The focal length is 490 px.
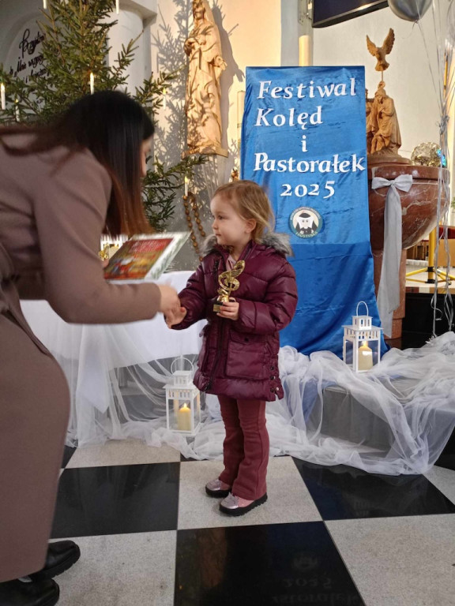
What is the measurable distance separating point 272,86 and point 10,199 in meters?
2.40

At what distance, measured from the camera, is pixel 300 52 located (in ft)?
12.6

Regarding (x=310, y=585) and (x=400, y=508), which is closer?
(x=310, y=585)

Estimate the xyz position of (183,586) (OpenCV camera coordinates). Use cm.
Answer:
(-11, 74, 127)

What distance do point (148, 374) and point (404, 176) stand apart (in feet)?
6.29

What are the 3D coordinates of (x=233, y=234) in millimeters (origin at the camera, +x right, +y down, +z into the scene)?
(20, -232, 1656)

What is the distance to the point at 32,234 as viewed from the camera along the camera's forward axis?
0.90 m

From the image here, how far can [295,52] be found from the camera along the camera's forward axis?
4.68 m

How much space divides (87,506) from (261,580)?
2.32 ft

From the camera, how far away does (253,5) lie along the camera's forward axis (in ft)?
15.3

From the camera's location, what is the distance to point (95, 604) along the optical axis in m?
1.21

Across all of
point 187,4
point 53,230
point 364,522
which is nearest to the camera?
point 53,230

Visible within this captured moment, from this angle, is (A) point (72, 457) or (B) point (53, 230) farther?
(A) point (72, 457)

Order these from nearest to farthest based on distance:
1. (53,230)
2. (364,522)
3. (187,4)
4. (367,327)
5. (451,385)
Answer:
(53,230)
(364,522)
(451,385)
(367,327)
(187,4)

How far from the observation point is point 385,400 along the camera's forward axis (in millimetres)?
2006

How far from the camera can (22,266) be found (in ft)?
3.09

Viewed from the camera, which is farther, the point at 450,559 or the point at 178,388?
the point at 178,388

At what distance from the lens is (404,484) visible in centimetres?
179

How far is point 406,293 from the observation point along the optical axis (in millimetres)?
3693

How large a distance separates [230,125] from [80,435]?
12.0 feet

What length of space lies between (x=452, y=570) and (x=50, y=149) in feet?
4.69

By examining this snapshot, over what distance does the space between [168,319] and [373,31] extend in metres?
7.53

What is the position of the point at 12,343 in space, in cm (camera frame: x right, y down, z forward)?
(-41, 8, 94)
